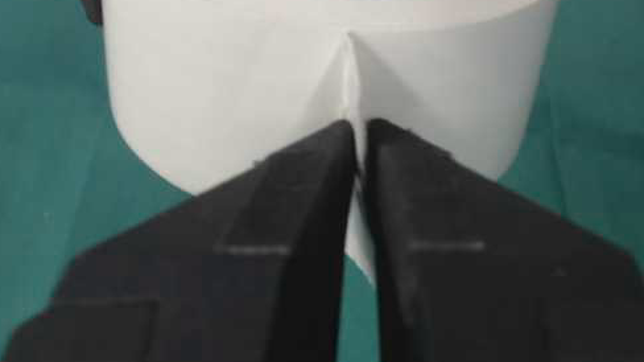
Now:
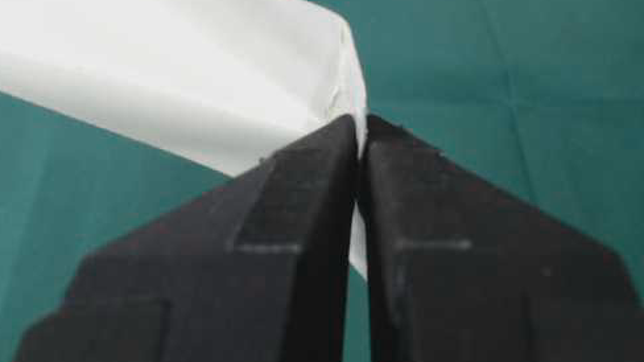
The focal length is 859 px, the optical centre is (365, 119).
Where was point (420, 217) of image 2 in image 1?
on the gripper
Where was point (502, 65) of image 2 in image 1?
[544, 94]
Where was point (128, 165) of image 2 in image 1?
hidden
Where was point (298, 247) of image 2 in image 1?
on the gripper
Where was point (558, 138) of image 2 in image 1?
[599, 172]
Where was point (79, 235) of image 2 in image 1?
hidden
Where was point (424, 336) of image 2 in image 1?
on the gripper
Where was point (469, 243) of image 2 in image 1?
on the gripper
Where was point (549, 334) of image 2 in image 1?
on the gripper
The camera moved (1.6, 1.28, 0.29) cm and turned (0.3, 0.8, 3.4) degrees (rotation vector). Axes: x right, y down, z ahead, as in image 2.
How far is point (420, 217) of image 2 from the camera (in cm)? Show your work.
Same point in image 1: it moves with the camera, so can't triangulate
Depth ≈ 10.1 cm
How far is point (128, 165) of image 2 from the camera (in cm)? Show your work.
Same point in image 1: hidden, so can't triangulate
Depth ≈ 39.5 cm
